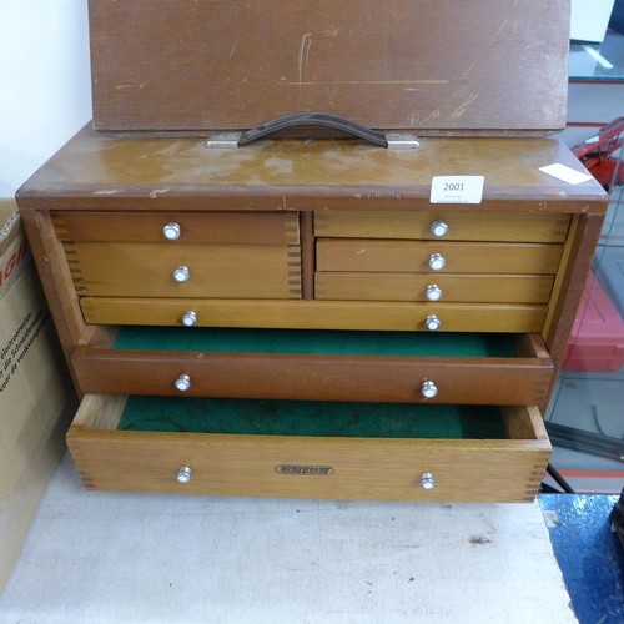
Question: Determine the length of the wooden tool chest.
Answer: approximately 0.441 m

Question: Along its longest axis, how long is the maker's nameplate?
Answer: approximately 0.049 m

Question: Give the true size of the open drawer at <311, 451> along its longest axis.
Answer: approximately 0.412 m

Question: How far is the open drawer at <311, 451> away from the wooden tool chest at <313, 313>?
Answer: approximately 0.116 m

